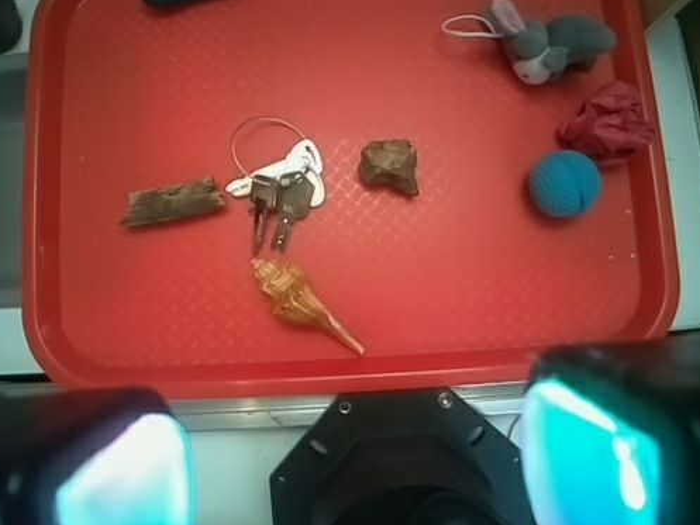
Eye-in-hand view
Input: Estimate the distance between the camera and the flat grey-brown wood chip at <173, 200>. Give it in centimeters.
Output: 28.9 centimeters
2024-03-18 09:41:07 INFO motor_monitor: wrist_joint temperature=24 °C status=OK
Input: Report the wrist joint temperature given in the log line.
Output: 24 °C
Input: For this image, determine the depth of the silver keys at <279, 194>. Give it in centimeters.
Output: 29.2 centimeters
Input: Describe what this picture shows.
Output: A red tray holds a bunch of keys on a ring, a piece of bark or wood, a brown rock, a spiral seashell, a blue ball, a crumpled dark pink item and a grey plush animal, with parts of a gripper visible at the bottom.
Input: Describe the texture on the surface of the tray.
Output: The tray has a raised, criss-cross woven-looking texture.
